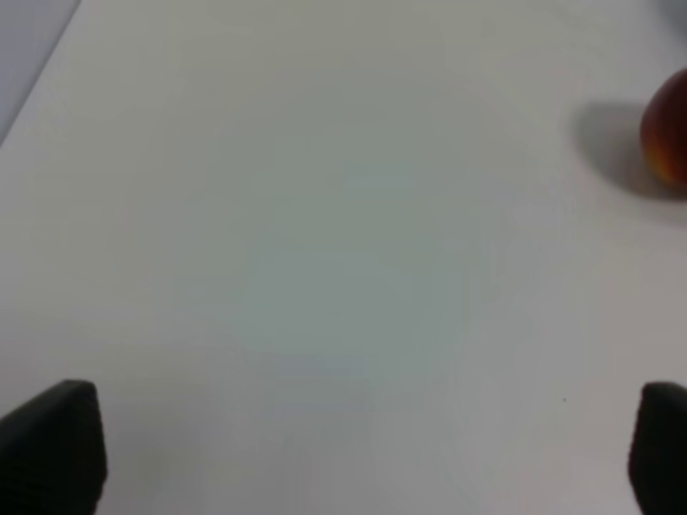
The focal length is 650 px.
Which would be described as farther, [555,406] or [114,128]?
[114,128]

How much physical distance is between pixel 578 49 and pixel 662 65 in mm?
62

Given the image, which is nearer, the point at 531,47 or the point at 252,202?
the point at 252,202

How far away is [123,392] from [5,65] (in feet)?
0.789

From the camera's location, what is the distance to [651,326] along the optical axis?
0.377m

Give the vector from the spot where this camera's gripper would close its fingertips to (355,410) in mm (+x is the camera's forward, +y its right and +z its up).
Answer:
(224, 0, -49)

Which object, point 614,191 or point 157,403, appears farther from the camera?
point 614,191

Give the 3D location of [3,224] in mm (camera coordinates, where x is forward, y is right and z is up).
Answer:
(399, -210, 22)

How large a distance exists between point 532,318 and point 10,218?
12.58 inches

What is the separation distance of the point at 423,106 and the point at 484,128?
0.045 meters

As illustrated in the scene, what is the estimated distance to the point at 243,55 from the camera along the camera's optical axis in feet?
1.568

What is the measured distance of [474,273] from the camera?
0.392 metres

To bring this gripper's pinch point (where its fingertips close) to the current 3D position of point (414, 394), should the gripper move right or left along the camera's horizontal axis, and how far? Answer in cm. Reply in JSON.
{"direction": "right", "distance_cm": 3.2}

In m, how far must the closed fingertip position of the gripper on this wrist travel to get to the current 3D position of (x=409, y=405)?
0.233

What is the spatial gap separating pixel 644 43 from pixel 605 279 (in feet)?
0.699

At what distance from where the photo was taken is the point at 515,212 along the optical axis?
41.4 cm

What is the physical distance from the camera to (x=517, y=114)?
45.6 centimetres

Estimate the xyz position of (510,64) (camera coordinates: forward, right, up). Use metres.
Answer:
(0.479, 0.118, 0.144)

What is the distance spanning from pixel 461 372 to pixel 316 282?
0.323 feet

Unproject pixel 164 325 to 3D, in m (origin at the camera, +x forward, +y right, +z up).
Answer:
(0.369, -0.104, -0.036)

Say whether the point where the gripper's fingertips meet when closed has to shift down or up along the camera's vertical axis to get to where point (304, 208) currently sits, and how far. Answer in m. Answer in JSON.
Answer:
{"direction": "up", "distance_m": 0.064}

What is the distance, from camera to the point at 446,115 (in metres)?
0.454

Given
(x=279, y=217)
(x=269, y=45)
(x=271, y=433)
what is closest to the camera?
(x=271, y=433)

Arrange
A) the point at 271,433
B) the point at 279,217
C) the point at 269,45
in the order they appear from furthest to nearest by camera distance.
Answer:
the point at 269,45 → the point at 279,217 → the point at 271,433

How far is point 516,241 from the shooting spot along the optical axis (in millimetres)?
403

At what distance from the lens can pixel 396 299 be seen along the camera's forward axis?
15.01 inches

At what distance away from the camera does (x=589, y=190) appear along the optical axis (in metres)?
0.425
